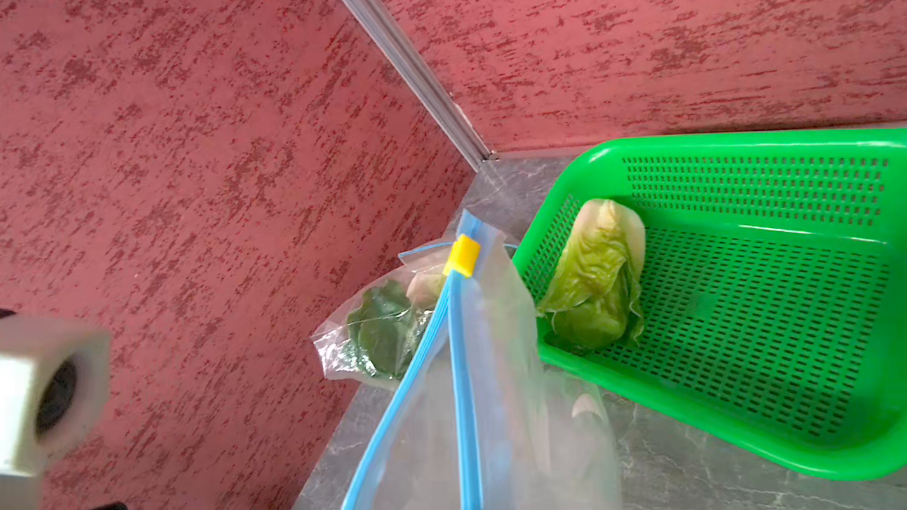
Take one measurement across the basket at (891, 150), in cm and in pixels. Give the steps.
Physical size ≈ 26.6 cm
Opposite edges: (707, 432), (783, 131)
Size in the image = √((783 - 707)² + (432 - 131)²) = 310 px
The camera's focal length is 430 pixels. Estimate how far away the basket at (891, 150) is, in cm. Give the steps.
Depth = focal length × physical size / size in the image = 430 × 26.6 / 310 = 36.9 cm
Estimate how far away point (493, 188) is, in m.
0.776
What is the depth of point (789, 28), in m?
0.427
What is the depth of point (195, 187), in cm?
55.3
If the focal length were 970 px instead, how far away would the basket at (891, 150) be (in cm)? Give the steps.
Depth = focal length × physical size / size in the image = 970 × 26.6 / 310 = 83.2 cm
